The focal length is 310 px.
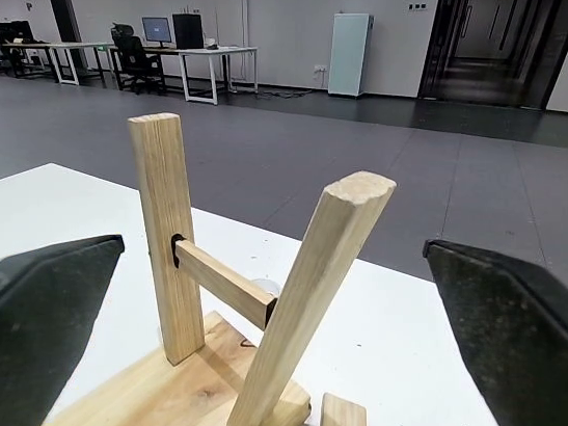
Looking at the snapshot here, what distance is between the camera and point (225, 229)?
533mm

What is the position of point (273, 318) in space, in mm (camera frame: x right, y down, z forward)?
(-6, 58, 169)

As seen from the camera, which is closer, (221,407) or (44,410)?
(44,410)

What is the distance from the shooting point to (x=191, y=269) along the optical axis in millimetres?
237

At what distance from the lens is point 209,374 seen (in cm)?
26.9

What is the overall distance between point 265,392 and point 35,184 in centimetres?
72.9

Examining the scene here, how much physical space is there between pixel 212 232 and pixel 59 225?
26.0 centimetres

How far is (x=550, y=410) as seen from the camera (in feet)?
0.173

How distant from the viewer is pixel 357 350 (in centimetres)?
32.9

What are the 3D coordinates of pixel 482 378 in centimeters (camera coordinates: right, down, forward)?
(4.6, 3.8, 7.2)

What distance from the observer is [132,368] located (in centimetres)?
27.4

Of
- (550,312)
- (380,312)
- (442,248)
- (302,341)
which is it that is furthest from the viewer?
(380,312)

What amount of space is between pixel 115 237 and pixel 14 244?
1.732ft

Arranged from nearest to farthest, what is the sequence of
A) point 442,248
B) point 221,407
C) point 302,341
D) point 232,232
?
1. point 442,248
2. point 302,341
3. point 221,407
4. point 232,232

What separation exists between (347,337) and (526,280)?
307 millimetres

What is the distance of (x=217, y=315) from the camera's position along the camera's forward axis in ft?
1.103

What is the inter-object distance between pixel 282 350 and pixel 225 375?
0.129 metres

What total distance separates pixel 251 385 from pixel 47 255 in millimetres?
173

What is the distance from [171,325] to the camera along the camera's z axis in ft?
0.868

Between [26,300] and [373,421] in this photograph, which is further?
[373,421]

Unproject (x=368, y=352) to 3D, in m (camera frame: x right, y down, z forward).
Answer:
(0.088, 0.147, 0.327)

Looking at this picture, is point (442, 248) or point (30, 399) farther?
point (442, 248)

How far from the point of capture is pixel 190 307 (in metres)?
0.276
